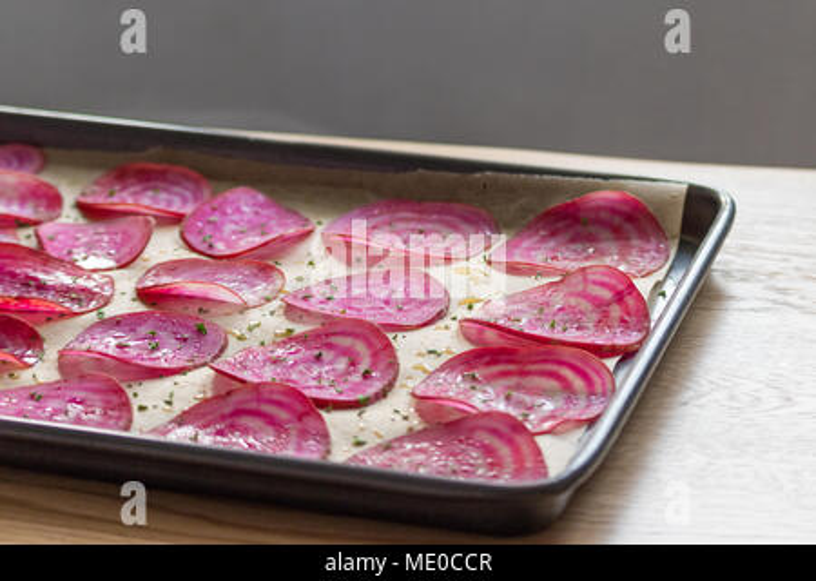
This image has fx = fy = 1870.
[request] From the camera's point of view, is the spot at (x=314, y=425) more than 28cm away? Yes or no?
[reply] Yes.
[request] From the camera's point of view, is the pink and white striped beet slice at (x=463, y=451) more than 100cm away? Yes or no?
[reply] No.
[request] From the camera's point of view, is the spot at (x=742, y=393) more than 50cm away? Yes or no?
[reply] Yes.
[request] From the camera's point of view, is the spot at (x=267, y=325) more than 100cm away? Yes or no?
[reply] No.
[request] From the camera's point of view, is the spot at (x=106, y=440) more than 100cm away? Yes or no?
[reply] No.
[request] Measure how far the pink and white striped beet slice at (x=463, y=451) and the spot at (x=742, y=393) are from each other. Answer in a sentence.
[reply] The direct distance between the pink and white striped beet slice at (x=463, y=451) and the spot at (x=742, y=393) works out to 11.4cm.
